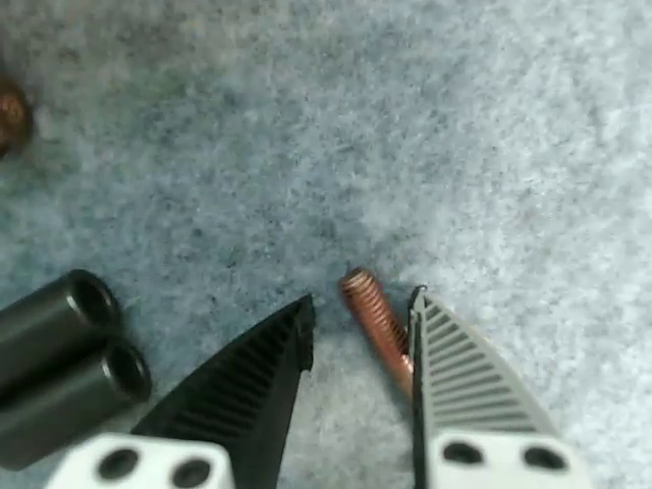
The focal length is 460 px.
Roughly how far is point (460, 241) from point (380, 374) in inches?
1.68

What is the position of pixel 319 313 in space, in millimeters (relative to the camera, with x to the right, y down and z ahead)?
(-2, 18, 123)

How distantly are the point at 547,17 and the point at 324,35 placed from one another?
5.6cm

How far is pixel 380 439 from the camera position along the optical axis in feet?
0.433

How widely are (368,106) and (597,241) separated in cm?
7.4

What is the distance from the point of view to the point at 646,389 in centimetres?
14.0

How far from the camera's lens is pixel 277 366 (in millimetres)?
102

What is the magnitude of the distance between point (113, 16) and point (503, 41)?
0.092 m

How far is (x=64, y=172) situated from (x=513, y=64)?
112 millimetres

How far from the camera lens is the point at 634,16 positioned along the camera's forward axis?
11.6cm

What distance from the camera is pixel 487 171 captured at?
4.72 inches

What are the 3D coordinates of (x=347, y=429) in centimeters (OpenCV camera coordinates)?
(0.6, 5.2, 13.0)

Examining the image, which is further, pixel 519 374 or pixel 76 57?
pixel 519 374

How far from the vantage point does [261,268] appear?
4.65 inches

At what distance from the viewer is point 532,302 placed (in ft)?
0.424

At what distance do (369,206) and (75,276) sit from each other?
0.071m

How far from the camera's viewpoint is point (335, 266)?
0.120 metres

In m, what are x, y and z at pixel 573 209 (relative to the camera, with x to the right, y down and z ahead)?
(0.067, -0.009, 0.125)

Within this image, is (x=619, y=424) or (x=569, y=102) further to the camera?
(x=619, y=424)

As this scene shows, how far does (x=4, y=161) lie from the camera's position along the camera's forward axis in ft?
0.350

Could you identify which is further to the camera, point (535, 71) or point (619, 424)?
point (619, 424)
